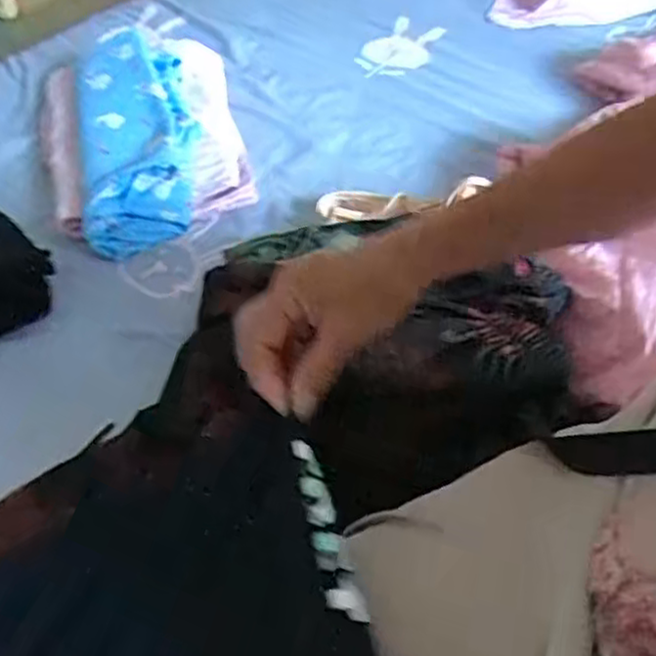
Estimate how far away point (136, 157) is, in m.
0.73
